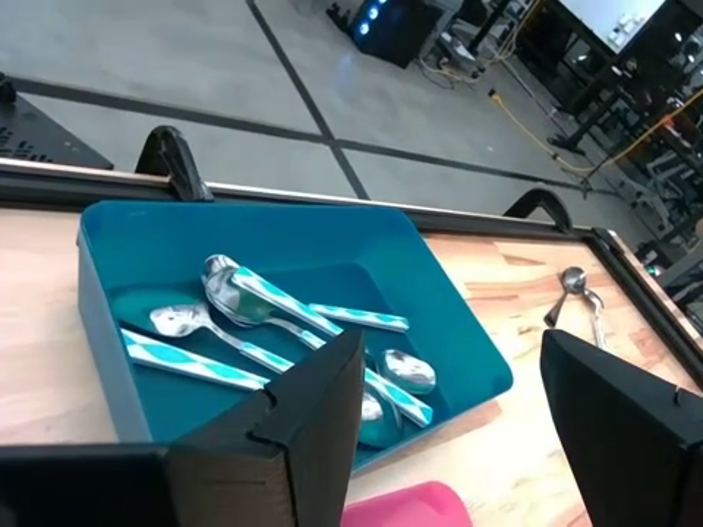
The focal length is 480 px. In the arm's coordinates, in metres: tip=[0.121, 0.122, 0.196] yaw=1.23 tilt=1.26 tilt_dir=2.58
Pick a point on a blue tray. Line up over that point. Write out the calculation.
Blue tray: at (344, 255)
Where the gripper would land: below the image
Error right in the image ≈ 0.047 m
Error up in the image ≈ 0.256 m
Image right, in the arm's axes = (cos(yaw), sin(yaw)) = (cos(1.23), sin(1.23)) = (0.334, 0.942)
Image up, in the arm's axes = (-sin(yaw), cos(yaw)) = (-0.942, 0.334)
Move = error right * image right + error up * image up = 0.047 * (0.334, 0.942) + 0.256 * (-0.942, 0.334) = (-0.225, 0.130) m
Target = tip + move = (0.121, 0.122) + (-0.225, 0.130) = (-0.104, 0.252) m
Distance to move = sqrt((-0.225)^2 + 0.130^2) = 0.260 m
Lined up already (within 0.02 m)? 0.260 >= 0.02, so no
